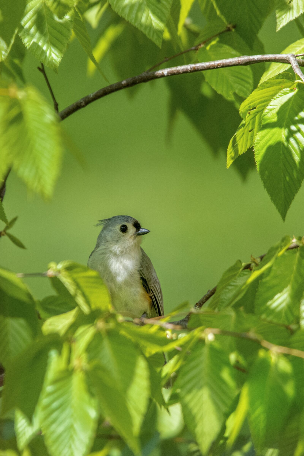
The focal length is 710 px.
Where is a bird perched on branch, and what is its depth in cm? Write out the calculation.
Pixel: (127, 268)
Endpoints: (108, 219), (145, 315)
Size in the image = sqrt((145 - 108)**2 + (315 - 219)**2) = 103 px
Actual size ~ 8.3 cm
Distance = focal length * actual size / size in the image = 710 * 8.3 / 103 = 57.2 cm
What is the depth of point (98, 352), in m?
0.316
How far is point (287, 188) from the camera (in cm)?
35.5
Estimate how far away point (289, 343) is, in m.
0.330
